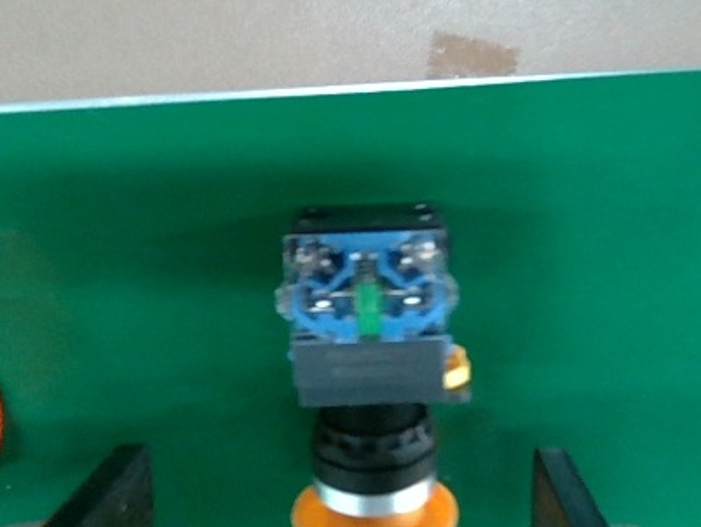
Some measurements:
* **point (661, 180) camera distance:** 156 millimetres
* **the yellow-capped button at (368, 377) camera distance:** 146 millimetres
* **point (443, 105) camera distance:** 153 millimetres
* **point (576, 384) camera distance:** 170 millimetres
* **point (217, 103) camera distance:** 155 millimetres
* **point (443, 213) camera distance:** 160 millimetres
